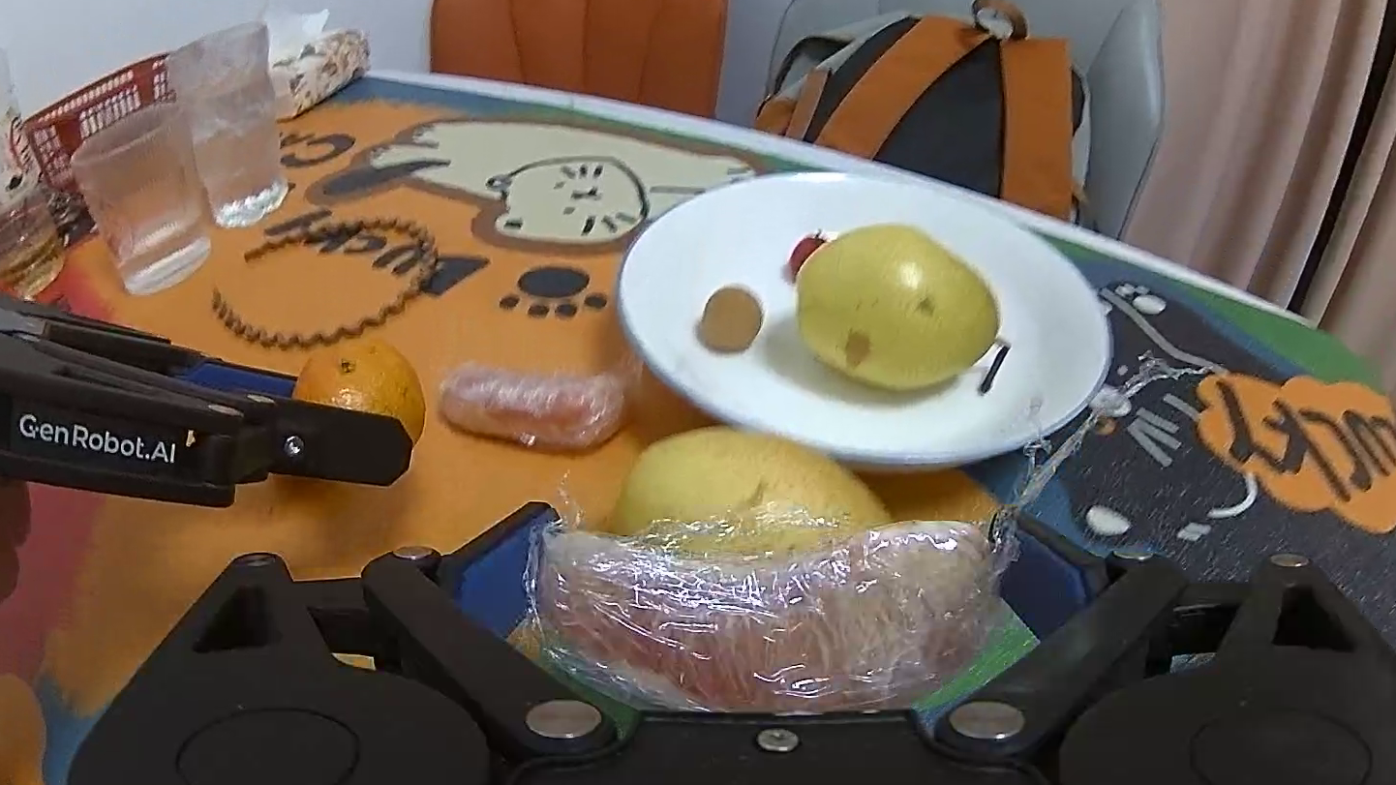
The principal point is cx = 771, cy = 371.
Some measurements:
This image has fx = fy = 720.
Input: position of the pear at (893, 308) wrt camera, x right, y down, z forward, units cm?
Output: (4.2, -1.0, 25.9)
